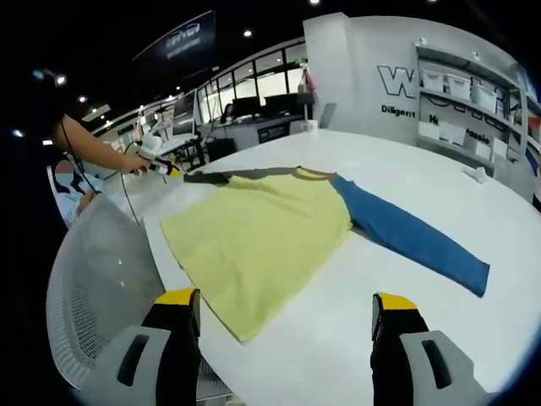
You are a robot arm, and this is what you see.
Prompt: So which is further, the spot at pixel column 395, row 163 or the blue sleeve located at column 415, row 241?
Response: the spot at pixel column 395, row 163

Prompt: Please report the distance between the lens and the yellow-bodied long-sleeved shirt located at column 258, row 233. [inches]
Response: ~12.2 in

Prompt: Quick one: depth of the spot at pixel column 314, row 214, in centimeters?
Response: ~33.5 cm

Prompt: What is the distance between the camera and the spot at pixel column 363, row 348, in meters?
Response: ~0.132 m

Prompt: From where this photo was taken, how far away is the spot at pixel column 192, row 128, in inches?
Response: ~27.3 in

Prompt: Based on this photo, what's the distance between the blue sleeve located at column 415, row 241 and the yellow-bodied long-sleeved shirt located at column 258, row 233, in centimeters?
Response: ~27.9 cm

